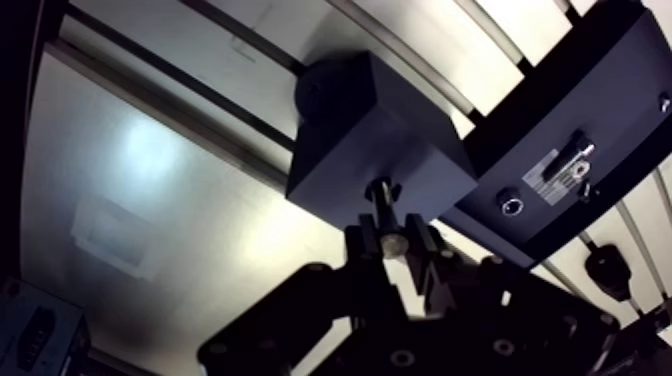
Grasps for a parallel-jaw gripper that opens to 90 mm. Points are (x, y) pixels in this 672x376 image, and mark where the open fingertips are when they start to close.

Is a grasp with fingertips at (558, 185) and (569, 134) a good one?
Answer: No

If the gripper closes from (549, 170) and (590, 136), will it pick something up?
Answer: No

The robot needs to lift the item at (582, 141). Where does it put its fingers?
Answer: [[556, 139], [582, 166]]

